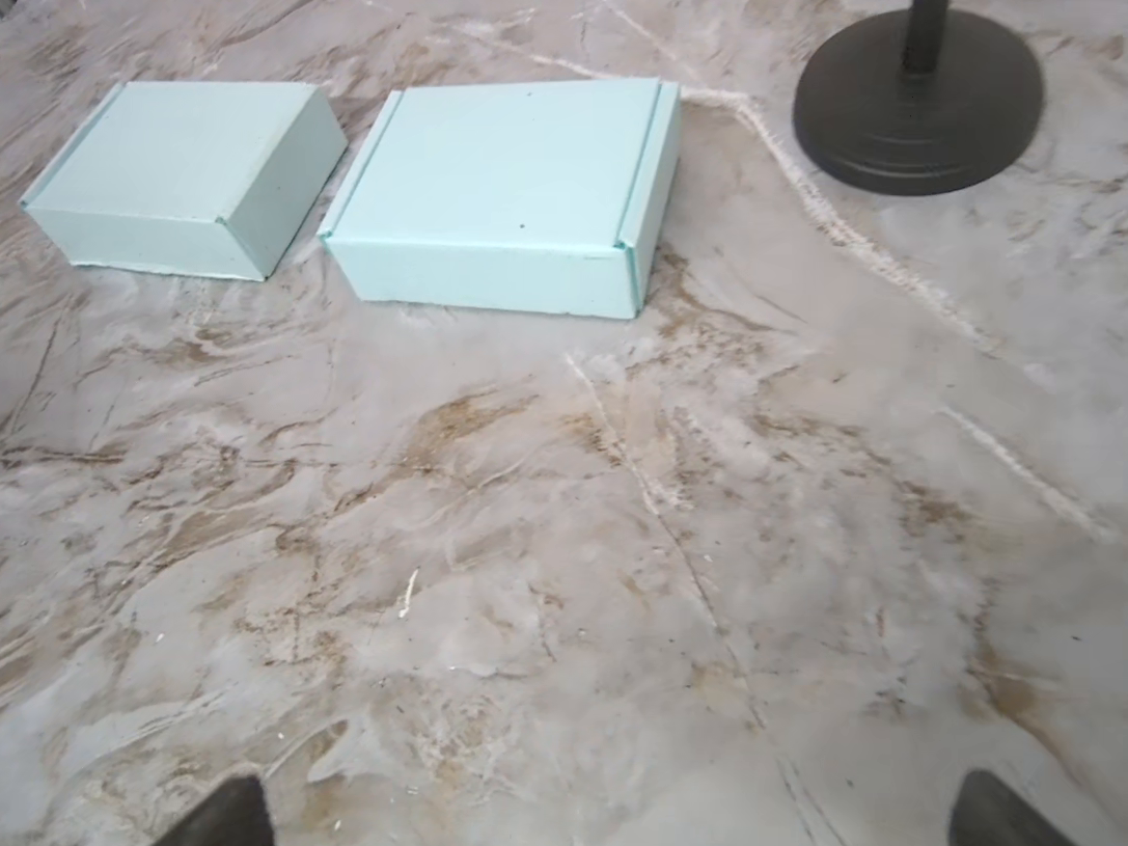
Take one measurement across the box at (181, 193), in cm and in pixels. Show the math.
True span ≈ 11.5 cm
Edge pixels: (175, 273), (190, 82)
Apparent span = √((190 − 175)² + (273 − 82)²) = 192 px
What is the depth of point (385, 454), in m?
0.315
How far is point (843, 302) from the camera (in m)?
0.305
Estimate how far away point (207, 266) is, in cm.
39.0
